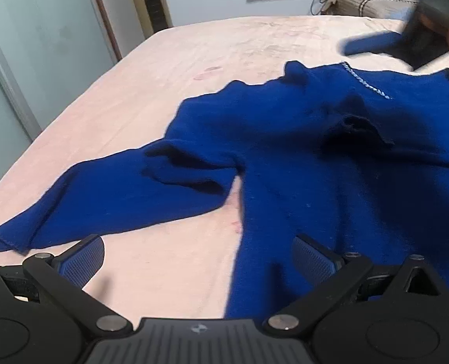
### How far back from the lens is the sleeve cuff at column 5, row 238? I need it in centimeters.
about 21.3 cm

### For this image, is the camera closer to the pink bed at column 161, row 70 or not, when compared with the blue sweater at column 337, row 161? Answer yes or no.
no

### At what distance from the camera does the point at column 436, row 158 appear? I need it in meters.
about 0.215 m

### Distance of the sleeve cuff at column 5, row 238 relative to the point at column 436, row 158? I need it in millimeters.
about 398 mm

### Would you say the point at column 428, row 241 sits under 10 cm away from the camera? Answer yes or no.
no

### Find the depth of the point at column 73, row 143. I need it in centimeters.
about 33.5 cm

